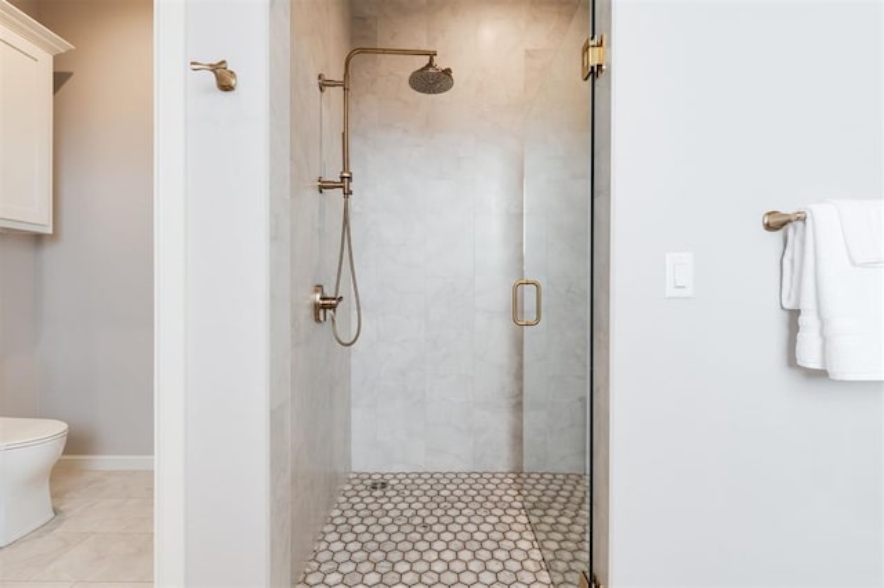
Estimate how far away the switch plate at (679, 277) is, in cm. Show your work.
Edge pixels: (679, 252), (679, 297)
Real size ≈ 11.6 cm
Apparent size = 297 − 252 = 45 px
Focal length ≈ 480 px
Distance from the camera = focal length × real size ÷ apparent size = 480 × 11.6 ÷ 45 = 123.7 cm
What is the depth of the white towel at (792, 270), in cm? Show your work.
Edge pixels: (795, 221), (787, 310)
Real size ≈ 22.4 cm
Apparent size = √((795 − 787)² + (310 − 221)²) = 89 px
Distance from the camera = focal length × real size ÷ apparent size = 480 × 22.4 ÷ 89 = 120.8 cm
